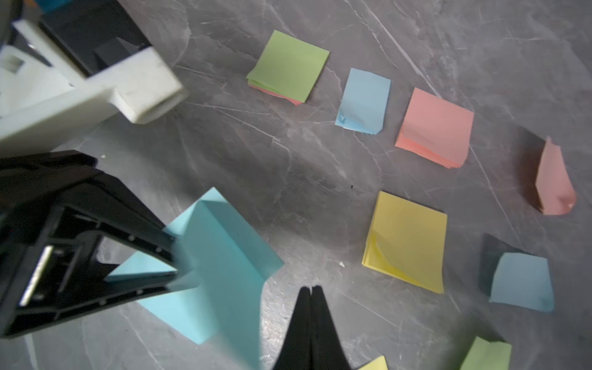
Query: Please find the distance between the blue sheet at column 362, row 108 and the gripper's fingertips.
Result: approx. 20.0 centimetres
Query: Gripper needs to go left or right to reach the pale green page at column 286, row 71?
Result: left
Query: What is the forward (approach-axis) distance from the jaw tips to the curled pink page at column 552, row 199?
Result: approx. 13.7 centimetres
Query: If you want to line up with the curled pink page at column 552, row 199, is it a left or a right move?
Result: right
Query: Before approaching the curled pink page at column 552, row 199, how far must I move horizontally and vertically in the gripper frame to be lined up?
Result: right by 27.3 centimetres and down by 3.4 centimetres
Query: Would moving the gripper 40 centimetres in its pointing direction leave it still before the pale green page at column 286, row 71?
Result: no
